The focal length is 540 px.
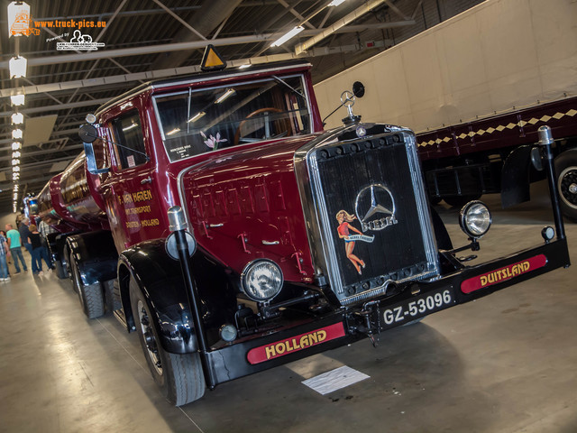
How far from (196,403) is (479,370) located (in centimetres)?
185

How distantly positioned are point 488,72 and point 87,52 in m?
8.93

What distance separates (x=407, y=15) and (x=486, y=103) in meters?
9.00

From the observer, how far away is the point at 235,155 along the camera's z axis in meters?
4.04

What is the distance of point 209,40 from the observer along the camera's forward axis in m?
12.6

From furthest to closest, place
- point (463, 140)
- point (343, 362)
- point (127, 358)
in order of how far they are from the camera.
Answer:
point (463, 140)
point (127, 358)
point (343, 362)

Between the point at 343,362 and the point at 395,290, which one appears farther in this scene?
the point at 343,362

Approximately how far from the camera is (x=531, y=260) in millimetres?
3455

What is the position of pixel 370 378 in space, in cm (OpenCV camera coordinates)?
(53, 105, 350)

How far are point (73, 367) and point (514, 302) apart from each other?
390cm

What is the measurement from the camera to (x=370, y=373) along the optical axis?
359 cm

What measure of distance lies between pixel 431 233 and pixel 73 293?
302 inches

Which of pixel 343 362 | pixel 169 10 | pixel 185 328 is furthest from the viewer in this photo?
pixel 169 10

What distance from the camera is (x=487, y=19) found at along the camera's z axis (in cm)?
764

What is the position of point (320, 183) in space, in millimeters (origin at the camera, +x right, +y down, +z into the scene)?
(185, -191, 3135)

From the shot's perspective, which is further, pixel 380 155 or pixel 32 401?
pixel 32 401

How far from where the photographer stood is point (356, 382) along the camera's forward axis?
3469 mm

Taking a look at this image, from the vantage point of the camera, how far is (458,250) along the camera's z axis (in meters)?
3.67

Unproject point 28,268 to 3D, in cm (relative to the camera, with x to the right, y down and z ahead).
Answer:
(-811, 162, 1686)

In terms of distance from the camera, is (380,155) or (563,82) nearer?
(380,155)

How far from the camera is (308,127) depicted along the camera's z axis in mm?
4582

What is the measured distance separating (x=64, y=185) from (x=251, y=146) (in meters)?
5.83

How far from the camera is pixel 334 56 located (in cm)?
2008
